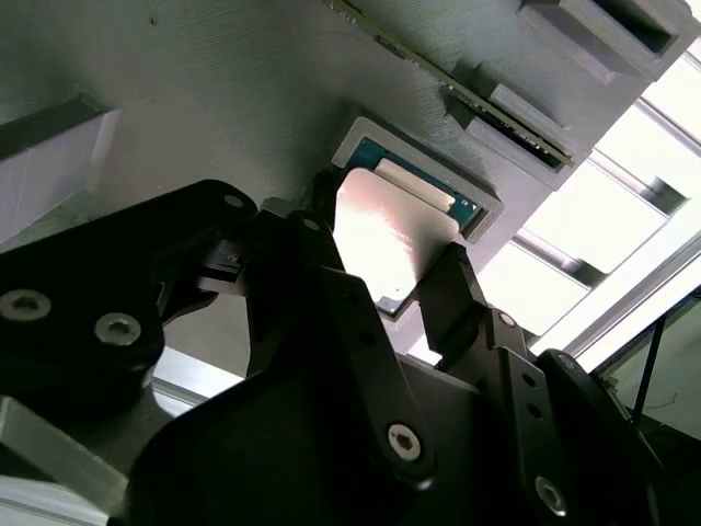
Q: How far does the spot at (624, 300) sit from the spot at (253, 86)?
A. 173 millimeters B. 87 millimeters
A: A
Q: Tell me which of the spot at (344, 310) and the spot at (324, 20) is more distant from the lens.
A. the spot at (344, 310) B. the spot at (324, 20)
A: B
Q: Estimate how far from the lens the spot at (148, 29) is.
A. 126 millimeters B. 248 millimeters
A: A
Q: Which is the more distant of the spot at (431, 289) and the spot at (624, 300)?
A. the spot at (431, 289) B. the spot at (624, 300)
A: B
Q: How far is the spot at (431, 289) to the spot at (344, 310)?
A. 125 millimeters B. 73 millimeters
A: B
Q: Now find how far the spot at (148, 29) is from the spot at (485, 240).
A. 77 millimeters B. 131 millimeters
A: B
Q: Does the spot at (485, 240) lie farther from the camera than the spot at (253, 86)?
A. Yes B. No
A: A
